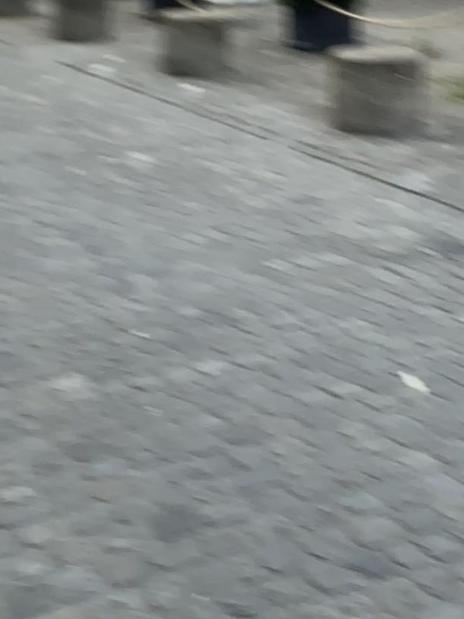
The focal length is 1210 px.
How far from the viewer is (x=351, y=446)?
9.48 ft

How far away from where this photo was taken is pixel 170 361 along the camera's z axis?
3405 millimetres

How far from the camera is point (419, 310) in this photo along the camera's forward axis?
149 inches

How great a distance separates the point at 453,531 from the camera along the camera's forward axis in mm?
2518

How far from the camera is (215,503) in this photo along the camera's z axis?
265cm

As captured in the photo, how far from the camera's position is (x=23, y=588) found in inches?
93.1

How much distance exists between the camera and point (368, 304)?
383 centimetres

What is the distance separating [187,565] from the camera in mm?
2423

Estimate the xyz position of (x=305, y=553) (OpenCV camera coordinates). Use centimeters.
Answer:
(15, 48, 245)

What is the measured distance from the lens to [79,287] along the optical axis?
3.99 m
